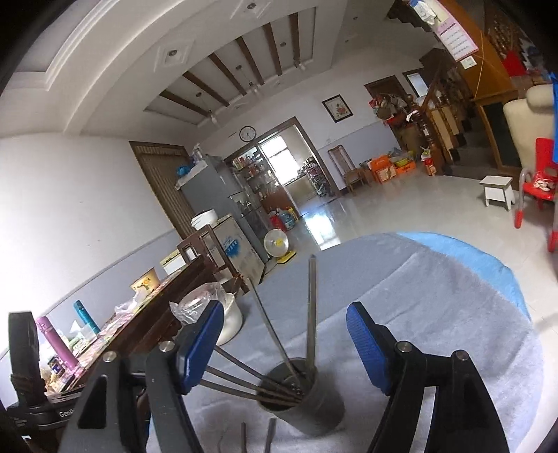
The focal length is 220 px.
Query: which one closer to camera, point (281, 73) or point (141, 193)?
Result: point (141, 193)
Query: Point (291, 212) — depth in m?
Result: 4.58
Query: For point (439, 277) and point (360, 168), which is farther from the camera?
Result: point (360, 168)
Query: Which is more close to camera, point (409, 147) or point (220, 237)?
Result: point (220, 237)
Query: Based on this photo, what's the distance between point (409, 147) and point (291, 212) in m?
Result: 3.04
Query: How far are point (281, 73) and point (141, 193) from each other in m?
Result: 3.31
